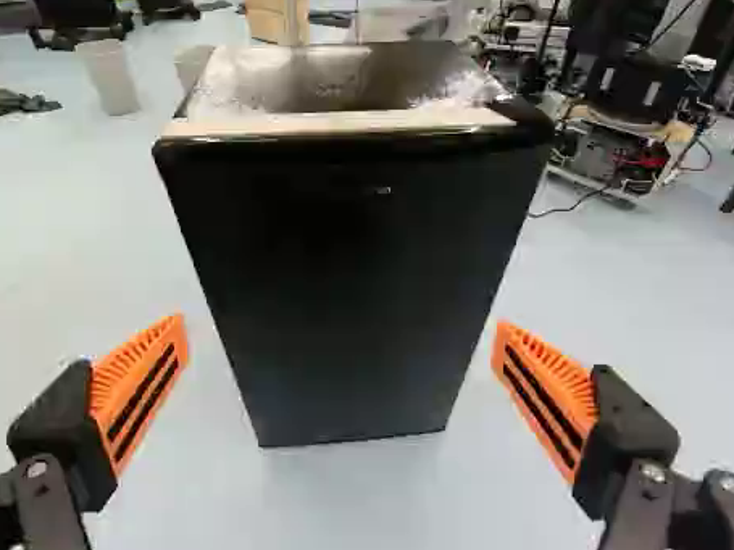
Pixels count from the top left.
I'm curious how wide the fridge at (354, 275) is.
Just about 45.9 centimeters.
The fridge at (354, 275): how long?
Best guess, 86.2 centimeters.
